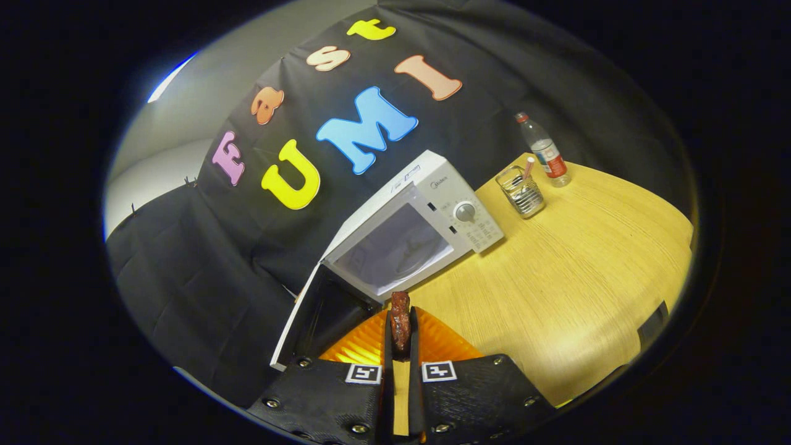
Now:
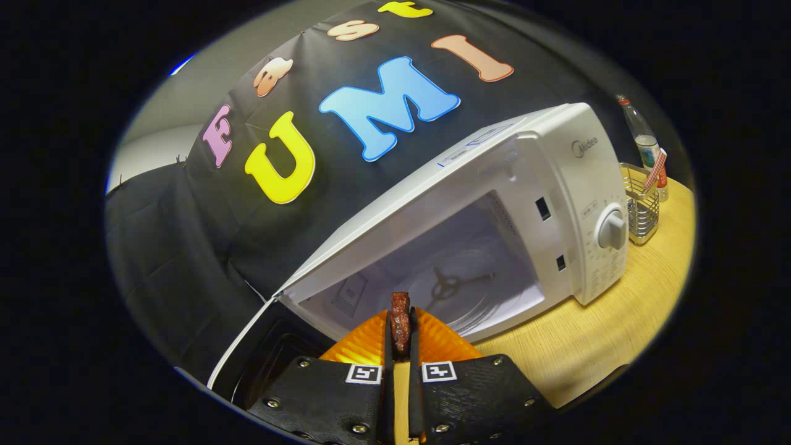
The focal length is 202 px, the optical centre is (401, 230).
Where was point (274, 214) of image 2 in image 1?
[291, 218]
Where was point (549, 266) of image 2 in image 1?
[447, 232]
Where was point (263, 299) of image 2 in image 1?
[287, 285]
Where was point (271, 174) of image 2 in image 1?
[285, 188]
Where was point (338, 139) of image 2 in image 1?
[334, 158]
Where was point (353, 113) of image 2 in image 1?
[342, 140]
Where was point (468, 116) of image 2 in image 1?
[425, 131]
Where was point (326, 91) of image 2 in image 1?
[318, 121]
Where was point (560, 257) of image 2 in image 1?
[450, 227]
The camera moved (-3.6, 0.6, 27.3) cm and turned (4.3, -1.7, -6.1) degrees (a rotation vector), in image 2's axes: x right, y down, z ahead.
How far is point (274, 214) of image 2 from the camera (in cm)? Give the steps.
Match in image 1: (291, 218)
Lens distortion: too large to triangulate
Depth ≈ 62.6 cm
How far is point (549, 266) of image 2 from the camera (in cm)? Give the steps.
Match in image 1: (447, 232)
Lens distortion: too large to triangulate
Depth ≈ 15.7 cm
